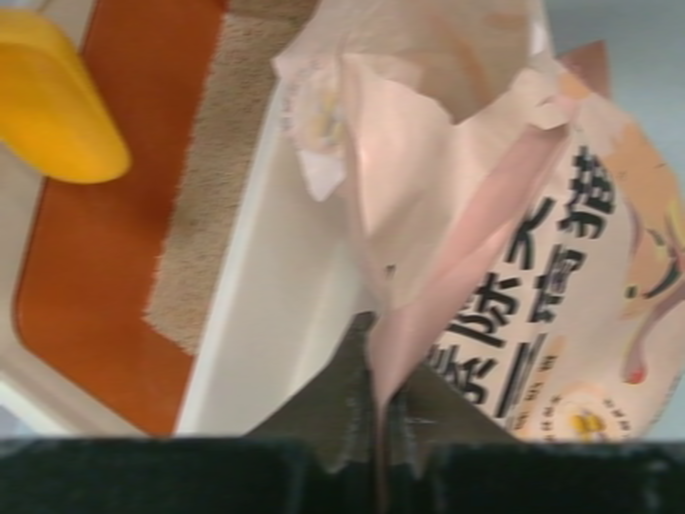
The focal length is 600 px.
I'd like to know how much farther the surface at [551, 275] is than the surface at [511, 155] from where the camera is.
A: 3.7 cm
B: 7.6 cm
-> B: 7.6 cm
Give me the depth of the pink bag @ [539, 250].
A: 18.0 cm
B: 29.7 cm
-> A: 18.0 cm
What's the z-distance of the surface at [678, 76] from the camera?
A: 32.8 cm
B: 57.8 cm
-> A: 32.8 cm
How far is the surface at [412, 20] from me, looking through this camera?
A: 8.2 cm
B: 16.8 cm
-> B: 16.8 cm
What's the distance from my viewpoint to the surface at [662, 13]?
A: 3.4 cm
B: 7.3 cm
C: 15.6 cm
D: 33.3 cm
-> D: 33.3 cm
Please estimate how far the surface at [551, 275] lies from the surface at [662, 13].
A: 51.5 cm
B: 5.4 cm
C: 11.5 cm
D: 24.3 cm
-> D: 24.3 cm
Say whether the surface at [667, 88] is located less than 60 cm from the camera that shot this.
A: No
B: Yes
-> B: Yes
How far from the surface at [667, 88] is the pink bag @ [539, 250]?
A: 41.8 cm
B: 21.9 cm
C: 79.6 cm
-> B: 21.9 cm
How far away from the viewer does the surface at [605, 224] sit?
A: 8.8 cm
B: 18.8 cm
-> B: 18.8 cm
